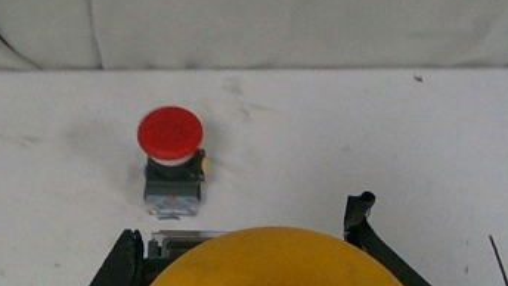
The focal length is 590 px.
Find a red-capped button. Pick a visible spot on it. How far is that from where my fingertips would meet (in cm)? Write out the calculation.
Where the fingertips would meet: at (219, 237), depth ~ 10.0 cm
Red-capped button: at (170, 128), depth ~ 34.7 cm
Ahead = object depth - fingertip depth = 34.7 - 10.0 = 24.7 cm
Right of the fingertips ~ -1.0 cm
Down from the fingertips ~ -0.9 cm
Total distance = sqrt(ahead**2 + right**2 + down**2) = sqrt(24.7**2 + (-1.0)**2 + (-0.9)**2) = 24.7 cm
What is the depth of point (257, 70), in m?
0.473
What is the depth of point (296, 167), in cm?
41.6
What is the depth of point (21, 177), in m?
0.418
